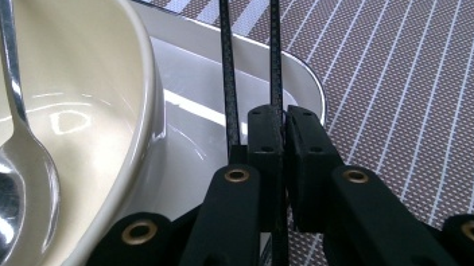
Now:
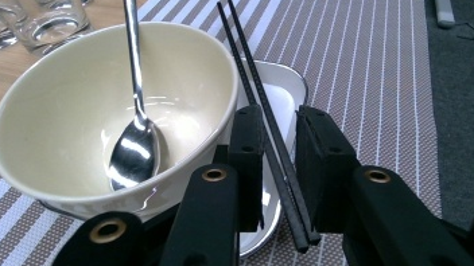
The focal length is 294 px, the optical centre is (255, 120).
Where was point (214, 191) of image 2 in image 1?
on the gripper
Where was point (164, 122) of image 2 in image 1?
[85, 134]
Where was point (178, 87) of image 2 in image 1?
[106, 82]
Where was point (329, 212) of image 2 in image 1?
on the gripper
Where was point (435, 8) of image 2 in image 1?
out of view
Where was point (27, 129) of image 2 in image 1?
out of view
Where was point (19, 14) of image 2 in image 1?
out of view
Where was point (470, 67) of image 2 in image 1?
out of view
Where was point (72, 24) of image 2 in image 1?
out of view
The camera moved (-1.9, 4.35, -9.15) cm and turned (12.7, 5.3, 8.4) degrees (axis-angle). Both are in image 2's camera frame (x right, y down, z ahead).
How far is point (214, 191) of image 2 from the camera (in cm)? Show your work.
Same point in image 1: it moves with the camera, so can't triangulate
Depth ≈ 6.5 cm
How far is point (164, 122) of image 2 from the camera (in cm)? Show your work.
Same point in image 1: (85, 134)
Lens distortion: small
Without the rotation = (85, 134) rotated by (-12.7, -5.3, -8.4) degrees = (47, 234)
Parallax in x = 47 - 164 = -117 px
Pixels from centre = 47 - 255 = -208 px
Depth = (focal length · move right - pixels from centre · move ahead) / parallax = (294 · (-1.9) - (-208) · (-9.15)) / (-117) = (-558.6 - 1903.2) / (-117) = -2461.8 / (-117) = 21.0 cm
